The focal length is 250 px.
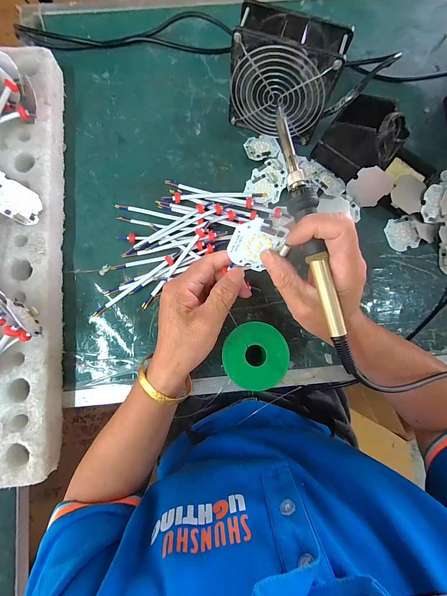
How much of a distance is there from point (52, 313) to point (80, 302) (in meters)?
0.035

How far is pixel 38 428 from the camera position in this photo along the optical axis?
0.281 meters

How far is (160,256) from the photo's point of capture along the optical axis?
34.0cm

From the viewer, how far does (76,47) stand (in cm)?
38.1

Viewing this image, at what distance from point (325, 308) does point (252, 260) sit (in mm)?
73

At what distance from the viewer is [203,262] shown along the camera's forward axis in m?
0.224

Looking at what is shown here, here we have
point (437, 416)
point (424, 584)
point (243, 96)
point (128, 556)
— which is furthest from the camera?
point (243, 96)

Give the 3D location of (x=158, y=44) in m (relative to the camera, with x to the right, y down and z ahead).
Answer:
(-0.099, -0.384, 0.386)

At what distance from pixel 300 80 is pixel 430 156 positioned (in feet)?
0.759

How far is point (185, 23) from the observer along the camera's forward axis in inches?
15.39

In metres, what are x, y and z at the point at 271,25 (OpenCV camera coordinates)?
(0.050, -0.284, 0.266)

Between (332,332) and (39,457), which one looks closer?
(332,332)

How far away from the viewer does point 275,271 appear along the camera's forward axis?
0.697 feet

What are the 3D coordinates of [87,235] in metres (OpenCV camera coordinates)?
(-0.184, -0.084, 0.346)

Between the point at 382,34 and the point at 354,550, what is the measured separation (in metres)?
0.641

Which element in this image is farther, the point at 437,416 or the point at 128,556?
the point at 437,416

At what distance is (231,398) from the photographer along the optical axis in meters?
0.455

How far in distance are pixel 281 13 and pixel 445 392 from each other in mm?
419

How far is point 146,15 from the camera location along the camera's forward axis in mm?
388

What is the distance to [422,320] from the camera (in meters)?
0.335

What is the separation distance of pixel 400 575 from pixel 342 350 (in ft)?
0.480

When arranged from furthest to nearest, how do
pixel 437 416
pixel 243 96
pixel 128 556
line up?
pixel 243 96 > pixel 437 416 > pixel 128 556

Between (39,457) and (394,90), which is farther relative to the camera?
(394,90)
